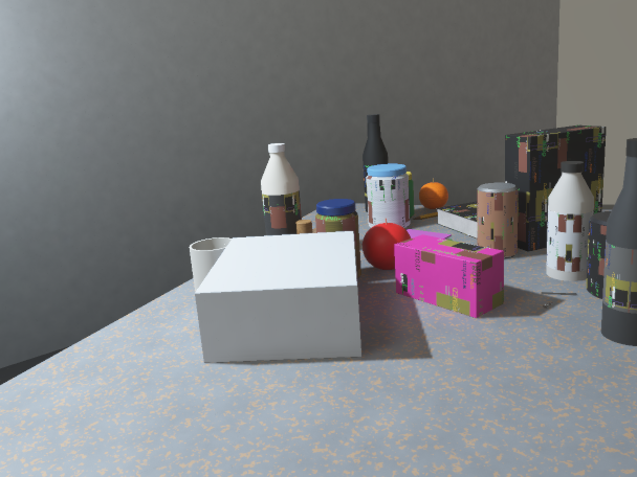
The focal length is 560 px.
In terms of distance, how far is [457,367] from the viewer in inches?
25.03

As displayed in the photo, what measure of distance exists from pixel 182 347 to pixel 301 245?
218 mm

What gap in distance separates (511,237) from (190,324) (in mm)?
548

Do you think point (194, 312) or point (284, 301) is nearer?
point (284, 301)

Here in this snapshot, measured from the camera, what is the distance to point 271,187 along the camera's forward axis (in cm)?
100.0

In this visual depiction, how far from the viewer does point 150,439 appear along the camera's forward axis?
543mm

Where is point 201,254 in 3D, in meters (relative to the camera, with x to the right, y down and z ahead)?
(-0.182, 0.025, 0.875)

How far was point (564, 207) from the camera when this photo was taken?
831mm

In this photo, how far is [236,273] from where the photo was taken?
0.716 metres

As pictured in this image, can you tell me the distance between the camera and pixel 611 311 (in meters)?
0.664

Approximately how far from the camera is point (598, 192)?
1032mm

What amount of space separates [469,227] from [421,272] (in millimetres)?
346

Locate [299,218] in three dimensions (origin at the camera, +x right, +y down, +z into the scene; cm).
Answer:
(-3.6, -3.8, 103.2)

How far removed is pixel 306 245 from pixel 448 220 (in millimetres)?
466

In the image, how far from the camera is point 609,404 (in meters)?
0.552

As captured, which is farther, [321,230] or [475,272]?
[321,230]
